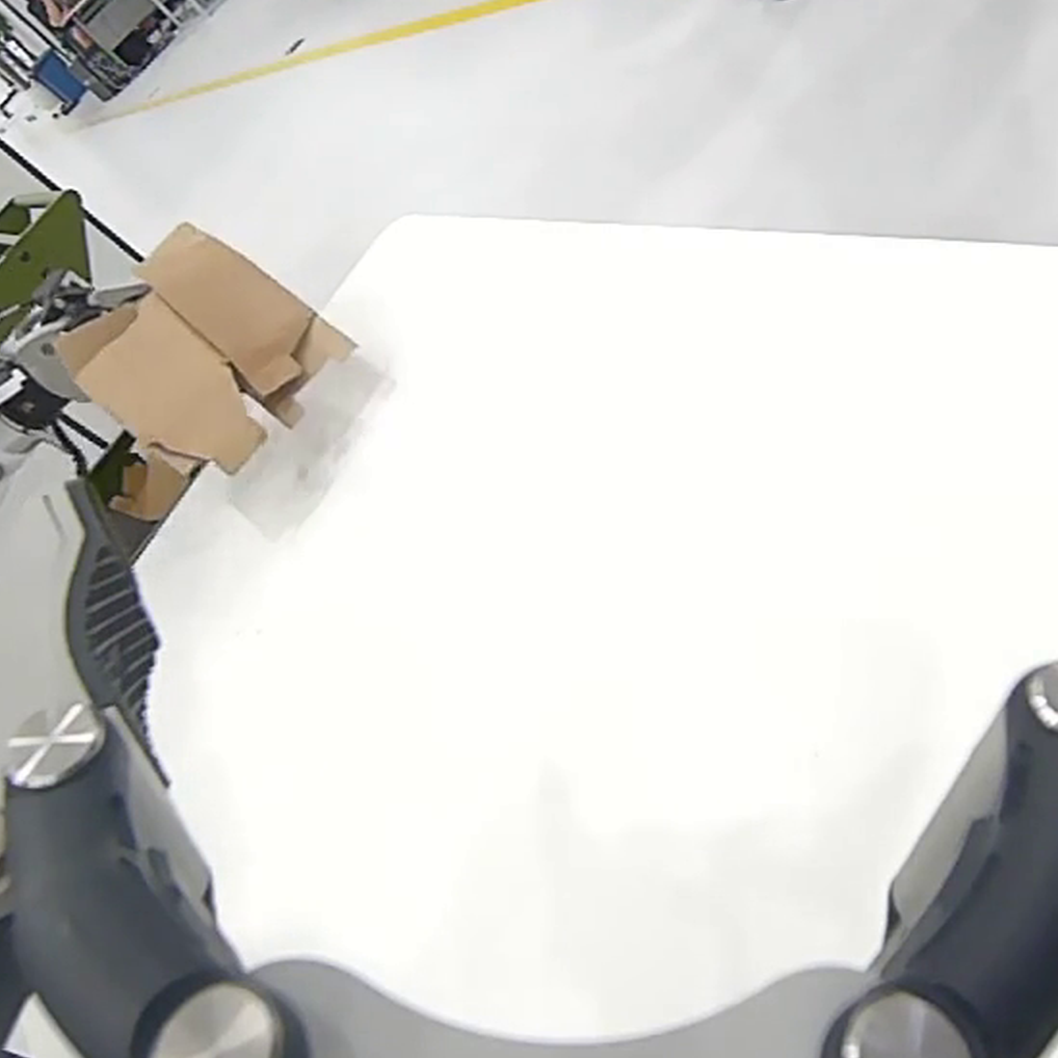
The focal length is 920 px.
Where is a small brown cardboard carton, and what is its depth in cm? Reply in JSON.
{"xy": [216, 334], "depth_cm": 65.2}
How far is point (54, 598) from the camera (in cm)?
9.8
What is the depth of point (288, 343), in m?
0.670
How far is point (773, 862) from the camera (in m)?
0.319
